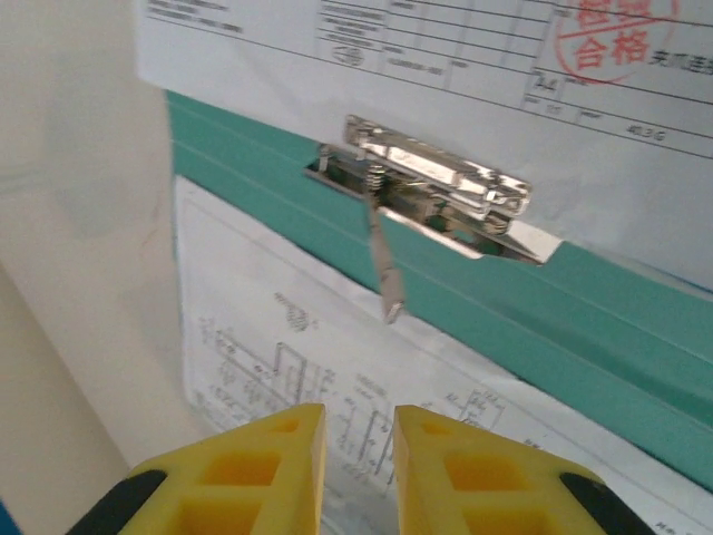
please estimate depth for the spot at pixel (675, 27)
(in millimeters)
96 millimeters

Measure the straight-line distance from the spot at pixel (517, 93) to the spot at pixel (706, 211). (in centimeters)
5.6 centimeters

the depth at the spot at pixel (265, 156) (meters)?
0.195 meters

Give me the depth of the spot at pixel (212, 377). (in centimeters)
32.0 centimeters

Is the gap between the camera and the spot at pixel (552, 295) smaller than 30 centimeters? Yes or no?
Yes

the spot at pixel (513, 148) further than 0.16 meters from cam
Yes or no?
No

